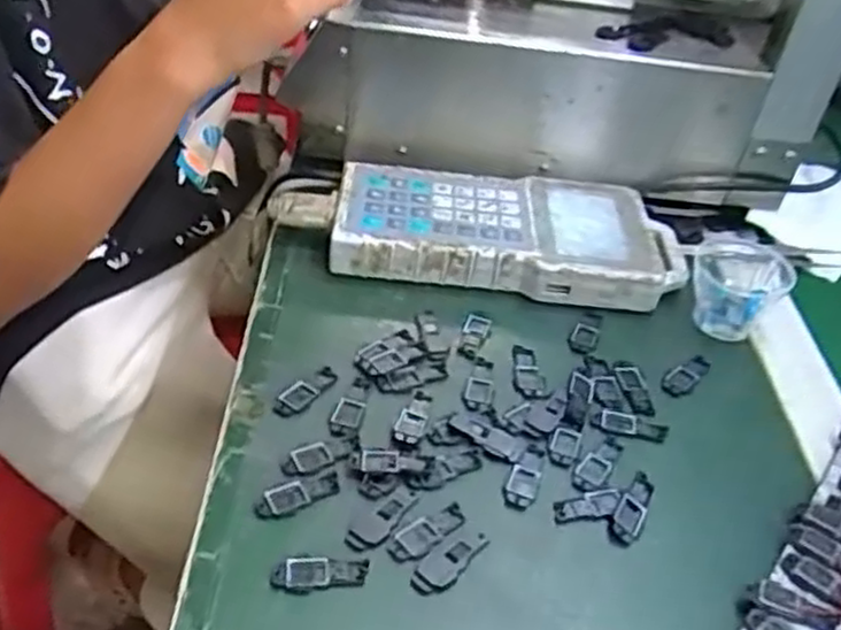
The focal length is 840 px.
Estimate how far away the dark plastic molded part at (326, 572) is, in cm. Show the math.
Edges: (271, 574), (367, 574)
Real size ≈ 4.0 cm
Apparent size = 367 - 271 = 96 px
Depth = focal length · real size / apparent size = 840 · 4.0 / 96 = 35.0 cm
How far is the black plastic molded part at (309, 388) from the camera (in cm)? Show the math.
Edges: (278, 414), (330, 368)
Real size ≈ 3.7 cm
Apparent size = √((330 - 278)² + (414 - 368)²) = 69 px
Depth = focal length · real size / apparent size = 840 · 3.7 / 69 = 45.0 cm
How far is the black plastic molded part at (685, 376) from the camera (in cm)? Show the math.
Edges: (667, 393), (703, 357)
Real size ≈ 2.9 cm
Apparent size = √((703 - 667)² + (393 - 357)²) = 51 px
Depth = focal length · real size / apparent size = 840 · 2.9 / 51 = 47.8 cm
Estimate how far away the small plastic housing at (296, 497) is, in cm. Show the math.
Edges: (254, 510), (339, 482)
Real size ≈ 4.1 cm
Apparent size = √((339 - 254)² + (510 - 482)²) = 89 px
Depth = focal length · real size / apparent size = 840 · 4.1 / 89 = 38.7 cm
